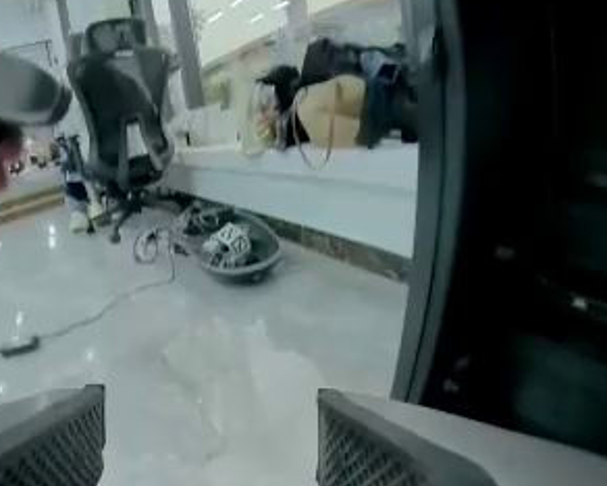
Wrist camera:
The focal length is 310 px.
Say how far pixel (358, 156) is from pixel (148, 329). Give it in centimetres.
79.8 centimetres
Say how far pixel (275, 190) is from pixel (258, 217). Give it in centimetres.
22.4 centimetres
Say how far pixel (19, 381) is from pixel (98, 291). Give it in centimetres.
47.3 centimetres
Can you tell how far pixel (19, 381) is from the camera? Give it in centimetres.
55.8 centimetres
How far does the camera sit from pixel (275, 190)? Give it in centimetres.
127.6 centimetres
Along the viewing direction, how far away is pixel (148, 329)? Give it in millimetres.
806 millimetres
